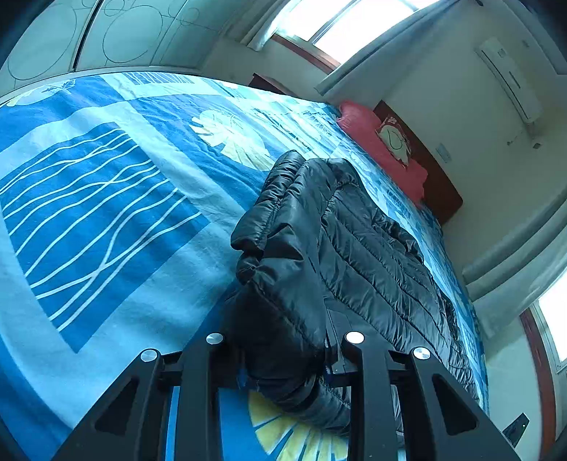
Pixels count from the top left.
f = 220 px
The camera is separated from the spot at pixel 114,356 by 7.6 cm.
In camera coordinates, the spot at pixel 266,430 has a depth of 10.0 cm.
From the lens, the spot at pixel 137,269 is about 11.5 cm away.
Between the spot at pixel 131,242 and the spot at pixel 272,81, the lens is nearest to the spot at pixel 131,242.
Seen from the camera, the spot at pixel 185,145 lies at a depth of 21.1 cm.
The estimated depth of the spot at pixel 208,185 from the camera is 19.9 cm.
